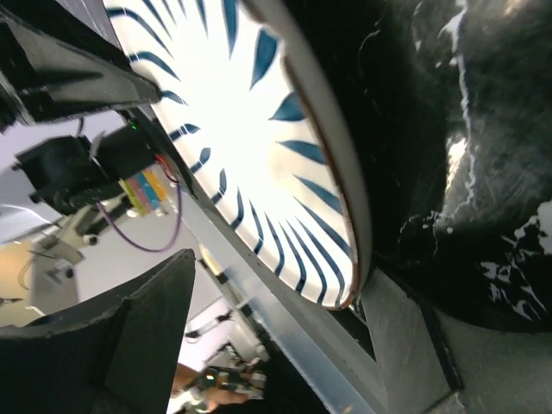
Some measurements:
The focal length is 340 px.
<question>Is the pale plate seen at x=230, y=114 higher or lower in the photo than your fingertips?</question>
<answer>In the photo, the pale plate seen at x=230, y=114 appears higher than the fingertips.</answer>
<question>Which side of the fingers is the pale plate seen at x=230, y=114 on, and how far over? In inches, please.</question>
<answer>Maybe 0.9 in to the left.</answer>
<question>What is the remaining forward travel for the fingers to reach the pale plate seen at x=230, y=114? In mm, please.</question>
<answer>The pale plate seen at x=230, y=114: 68 mm.</answer>
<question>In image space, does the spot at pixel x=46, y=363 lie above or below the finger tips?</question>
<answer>The spot at pixel x=46, y=363 appears below the finger tips in the image.</answer>
